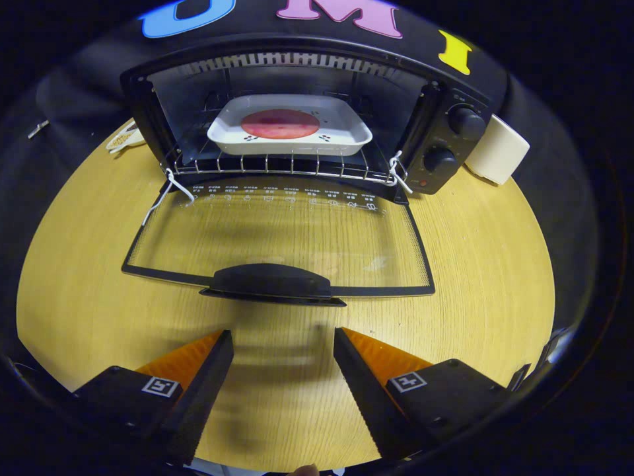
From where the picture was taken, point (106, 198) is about 21.9 cm away.
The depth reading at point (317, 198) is 25.4 cm.
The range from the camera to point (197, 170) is 20.3 cm.
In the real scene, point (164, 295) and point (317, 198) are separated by 21.3 cm, point to point.
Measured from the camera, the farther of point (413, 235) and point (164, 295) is point (413, 235).
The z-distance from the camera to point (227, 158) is 20.5 cm.
